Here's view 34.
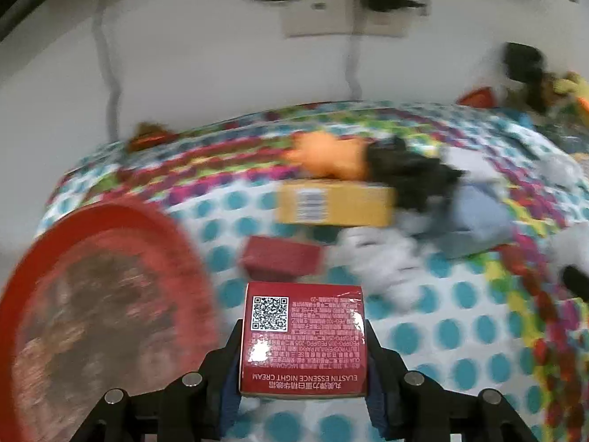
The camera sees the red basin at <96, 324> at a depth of 19.7 cm.
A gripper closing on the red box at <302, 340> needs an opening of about 4.5 cm.
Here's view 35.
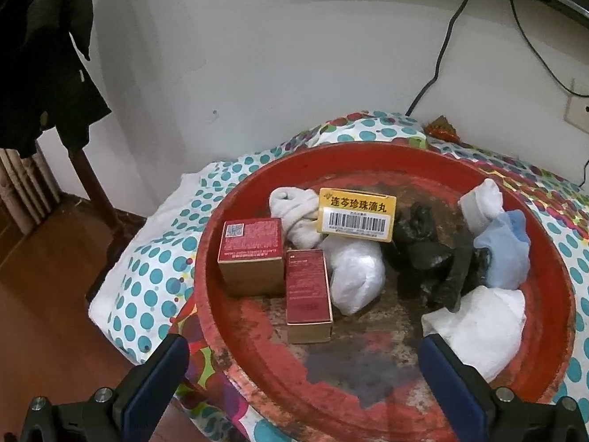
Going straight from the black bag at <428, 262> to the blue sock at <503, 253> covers 7.0 cm.
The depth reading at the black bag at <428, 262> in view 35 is 16.1 cm.
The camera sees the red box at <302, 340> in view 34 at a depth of 9.4 cm.
